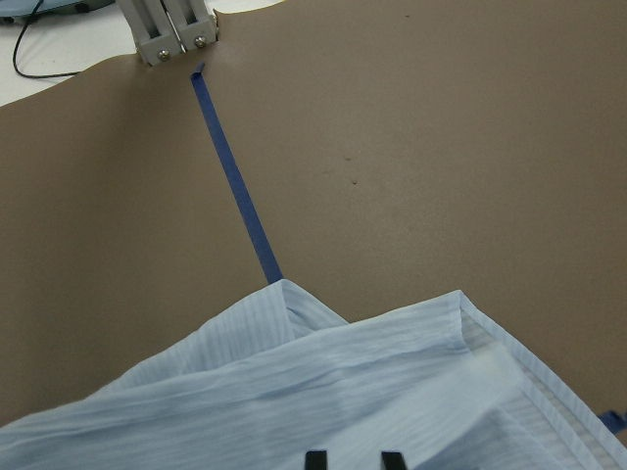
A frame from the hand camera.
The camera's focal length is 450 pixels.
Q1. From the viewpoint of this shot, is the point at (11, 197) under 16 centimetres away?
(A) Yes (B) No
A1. B

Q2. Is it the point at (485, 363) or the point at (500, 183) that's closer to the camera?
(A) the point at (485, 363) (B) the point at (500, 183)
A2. A

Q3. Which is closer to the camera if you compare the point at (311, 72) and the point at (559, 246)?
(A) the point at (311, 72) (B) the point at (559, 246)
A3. B

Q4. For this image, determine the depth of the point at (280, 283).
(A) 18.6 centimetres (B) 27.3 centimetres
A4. B

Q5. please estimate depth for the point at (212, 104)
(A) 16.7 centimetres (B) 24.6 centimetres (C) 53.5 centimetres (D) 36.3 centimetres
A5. D

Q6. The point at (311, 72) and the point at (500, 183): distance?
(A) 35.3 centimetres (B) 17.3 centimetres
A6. B

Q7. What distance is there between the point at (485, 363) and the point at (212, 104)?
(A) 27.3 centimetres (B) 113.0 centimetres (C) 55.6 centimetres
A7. A

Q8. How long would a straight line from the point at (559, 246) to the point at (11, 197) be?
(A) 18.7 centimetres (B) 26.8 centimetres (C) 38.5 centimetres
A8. C

